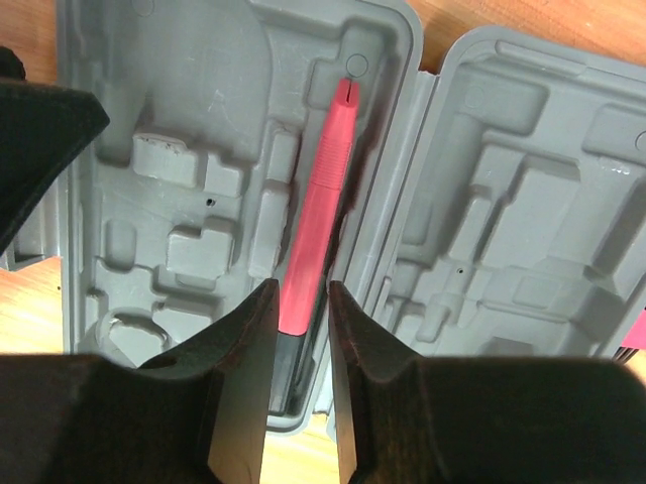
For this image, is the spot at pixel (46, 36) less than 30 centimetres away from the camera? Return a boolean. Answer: True
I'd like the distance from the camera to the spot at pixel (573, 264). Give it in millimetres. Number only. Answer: 179
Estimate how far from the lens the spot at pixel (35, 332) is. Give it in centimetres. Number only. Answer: 21
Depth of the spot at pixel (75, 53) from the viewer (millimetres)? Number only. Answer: 149
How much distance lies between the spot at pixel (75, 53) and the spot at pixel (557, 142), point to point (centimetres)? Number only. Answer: 19
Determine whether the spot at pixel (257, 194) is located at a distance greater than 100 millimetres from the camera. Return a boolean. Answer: True
